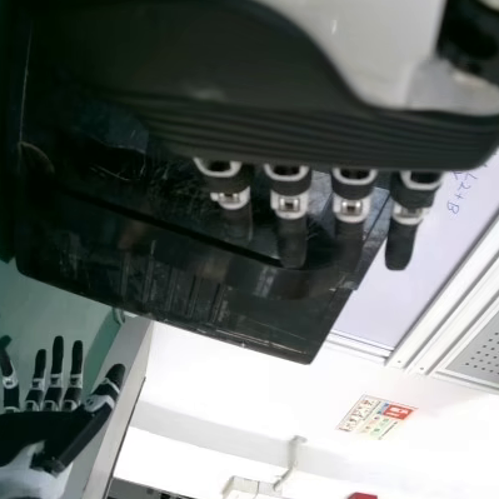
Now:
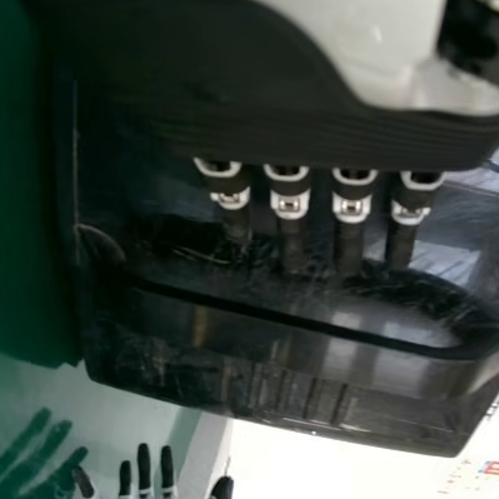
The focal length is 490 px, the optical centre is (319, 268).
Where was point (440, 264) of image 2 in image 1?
hidden
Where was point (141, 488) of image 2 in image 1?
[53, 373]
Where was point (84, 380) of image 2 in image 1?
[14, 275]
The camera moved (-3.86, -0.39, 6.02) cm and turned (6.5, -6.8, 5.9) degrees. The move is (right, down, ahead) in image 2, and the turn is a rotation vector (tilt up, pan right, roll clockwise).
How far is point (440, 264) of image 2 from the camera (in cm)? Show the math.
Match in image 1: hidden, so can't triangulate
Estimated depth ≈ 20.0 cm
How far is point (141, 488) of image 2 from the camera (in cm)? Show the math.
Match in image 1: (53, 373)
Lens distortion: too large to triangulate
Estimated depth ≈ 32.5 cm
